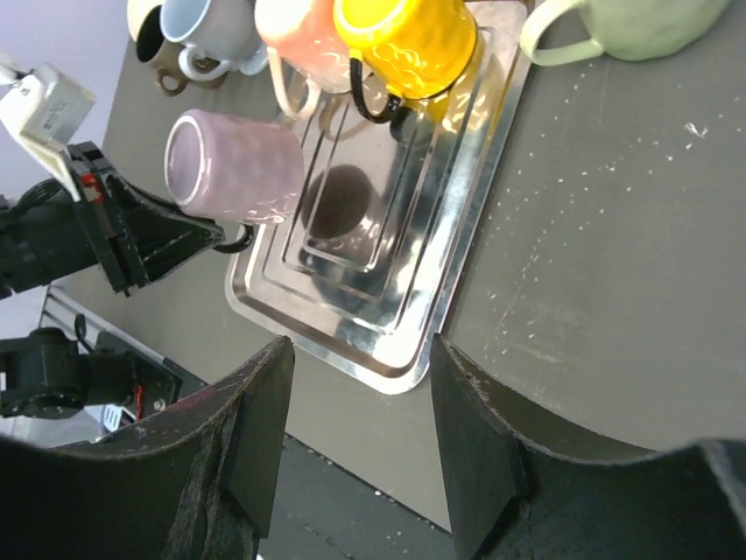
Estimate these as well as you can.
To place the stepped stainless-steel tray at (385, 306) at the lilac ceramic mug at (230, 170), the robot would have to move it horizontally to the left in the image.
Sliding the lilac ceramic mug at (230, 170) over to the stepped stainless-steel tray at (385, 306) would move it in the image in this vertical direction: down.
